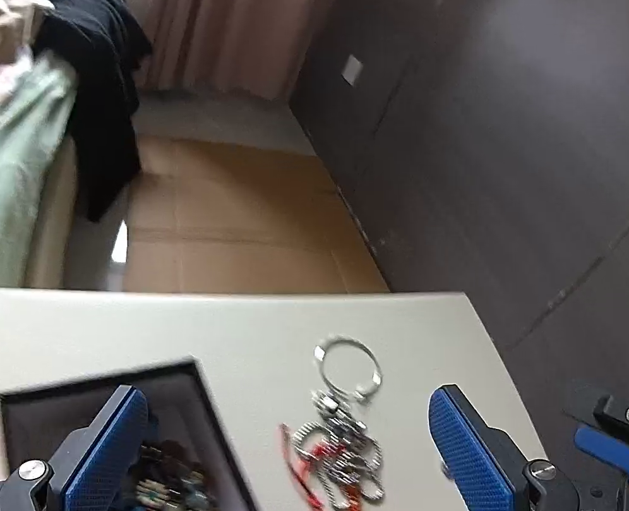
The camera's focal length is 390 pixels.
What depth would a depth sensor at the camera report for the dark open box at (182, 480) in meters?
0.158 m
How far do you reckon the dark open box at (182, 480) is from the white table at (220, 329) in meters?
0.123 m
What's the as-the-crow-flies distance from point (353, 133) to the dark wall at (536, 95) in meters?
0.687 m
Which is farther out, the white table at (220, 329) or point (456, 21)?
Point (456, 21)
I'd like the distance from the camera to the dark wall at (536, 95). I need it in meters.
0.646 m
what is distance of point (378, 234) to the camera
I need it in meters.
1.118 m
